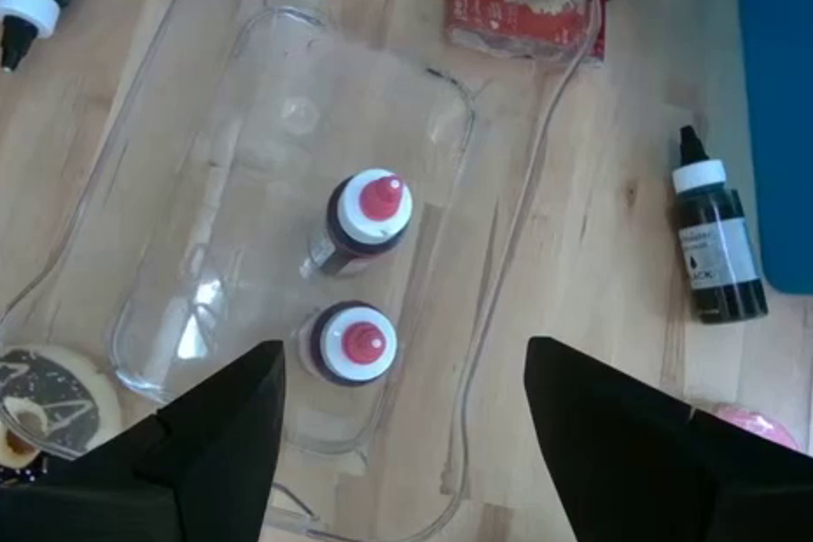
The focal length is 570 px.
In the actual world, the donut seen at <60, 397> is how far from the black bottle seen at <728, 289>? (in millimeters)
Approx. 354 millimeters.
